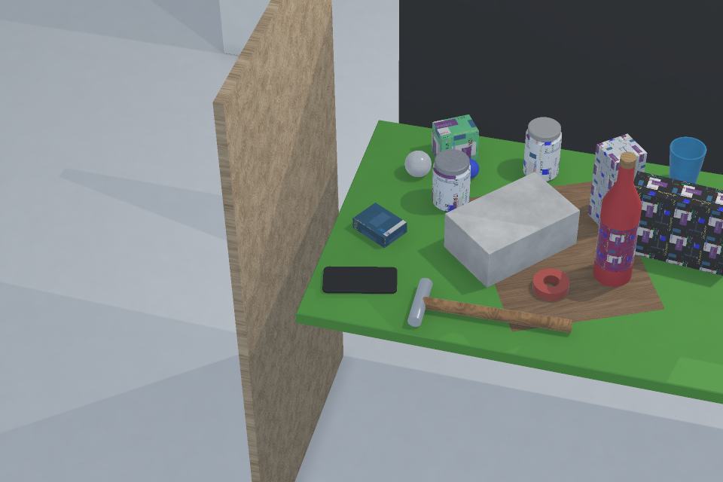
(1) I want to know how far the bottle at (618,227) is from the camera. In m, please.
Solution: 2.84
(2) I want to know how far the spot at pixel (357,230) is from the camera. In m, please.
Solution: 3.07
(3) I want to know how far the box at (456,135) is from the camera. In m, please.
Solution: 3.17
(4) I want to know how far the cup at (686,159) is from the camera. In m, please.
Solution: 3.06
(5) I want to know how far the spot at pixel (507,260) is from the camera. In m, please.
Solution: 2.93
(6) I want to know how far the jar at (451,179) is from the camera. In m, please.
Solution: 3.05
(7) The spot at pixel (717,242) further away than the spot at pixel (376,355)? Return a boolean.
Solution: false
